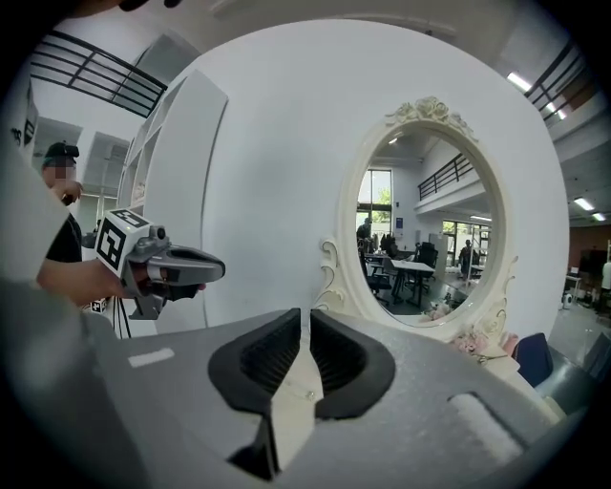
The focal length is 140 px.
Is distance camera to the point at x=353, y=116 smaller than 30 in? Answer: yes
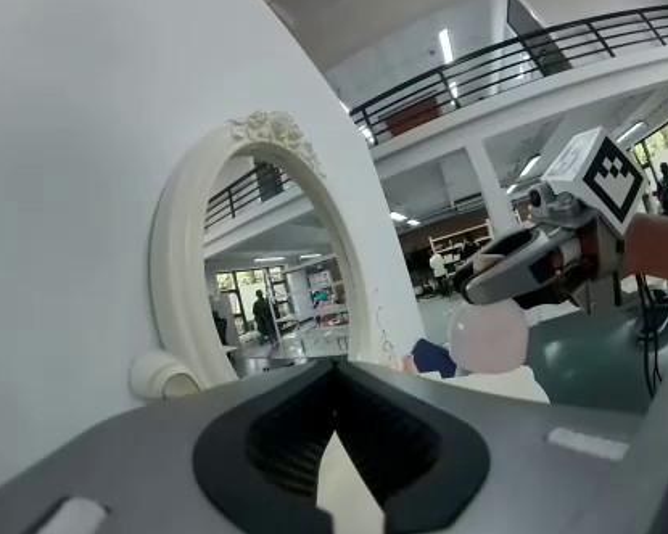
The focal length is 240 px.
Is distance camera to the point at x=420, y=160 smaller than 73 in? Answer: no
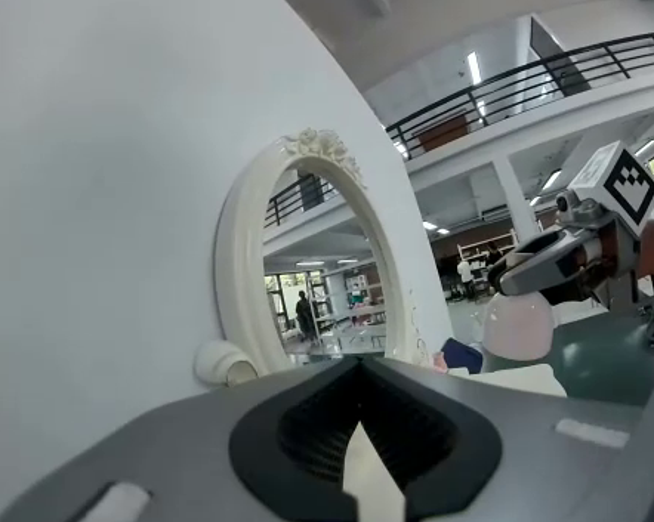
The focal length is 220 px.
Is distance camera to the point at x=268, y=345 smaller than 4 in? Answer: no
